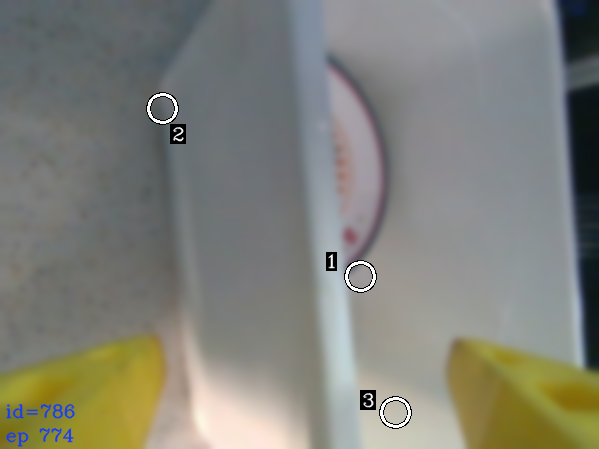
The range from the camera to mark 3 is 33 cm.
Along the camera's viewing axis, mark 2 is 25 cm out.
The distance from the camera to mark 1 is 36 cm.
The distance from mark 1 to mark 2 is 23 cm.
